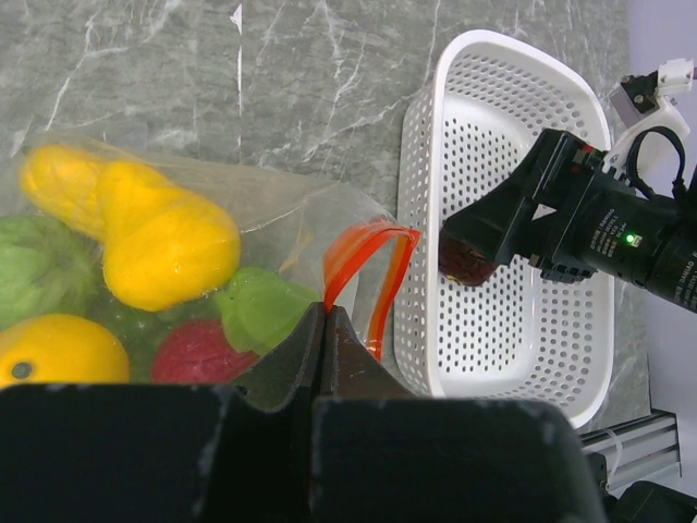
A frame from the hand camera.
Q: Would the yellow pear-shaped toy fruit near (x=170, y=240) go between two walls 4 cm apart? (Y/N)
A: N
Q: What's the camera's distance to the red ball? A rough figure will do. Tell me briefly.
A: That's 25 cm.
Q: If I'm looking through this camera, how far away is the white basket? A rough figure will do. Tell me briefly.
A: Its depth is about 48 cm.
